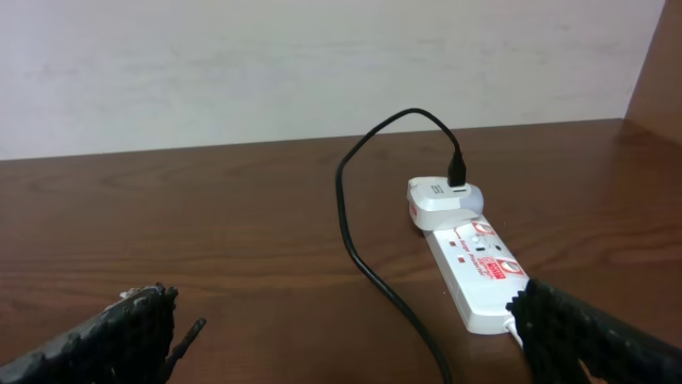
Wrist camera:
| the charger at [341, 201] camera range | 17.6 inches |
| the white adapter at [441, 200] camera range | 13.3 inches |
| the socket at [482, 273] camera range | 11.5 inches |
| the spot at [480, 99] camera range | 24.0 inches |
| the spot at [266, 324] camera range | 11.4 inches |
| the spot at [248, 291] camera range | 12.7 inches |
